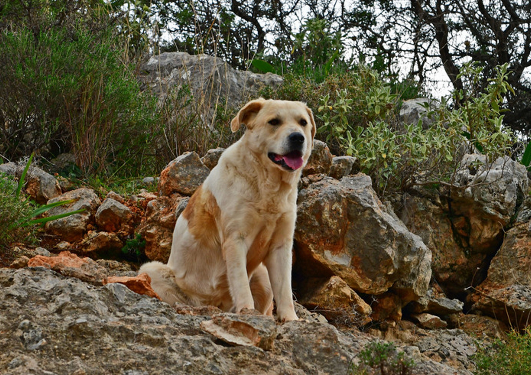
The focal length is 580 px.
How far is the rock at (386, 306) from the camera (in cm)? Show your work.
Opposite edges: (371, 306), (402, 306)
Actual size ~ 27.1 cm
Apparent size = 402 - 371 = 31 px
Depth = focal length * actual size / apparent size = 580 * 27.1 / 31 = 507.0 cm
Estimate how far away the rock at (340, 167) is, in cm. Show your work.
Opposite edges: (328, 175), (355, 158)
Actual size ~ 32.1 cm
Apparent size = sqrt((355 - 328)**2 + (175 - 158)**2) = 32 px
Depth = focal length * actual size / apparent size = 580 * 32.1 / 32 = 581.8 cm
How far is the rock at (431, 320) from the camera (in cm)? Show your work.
Opposite edges: (412, 318), (446, 322)
Actual size ~ 31.4 cm
Apparent size = sqrt((446 - 412)**2 + (322 - 318)**2) = 34 px
Depth = focal length * actual size / apparent size = 580 * 31.4 / 34 = 535.6 cm
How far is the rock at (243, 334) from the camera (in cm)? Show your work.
Opposite edges: (201, 322), (277, 335)
Actual size ~ 35.6 cm
Apparent size = sqrt((277 - 201)**2 + (335 - 322)**2) = 77 px
Depth = focal length * actual size / apparent size = 580 * 35.6 / 77 = 268.2 cm
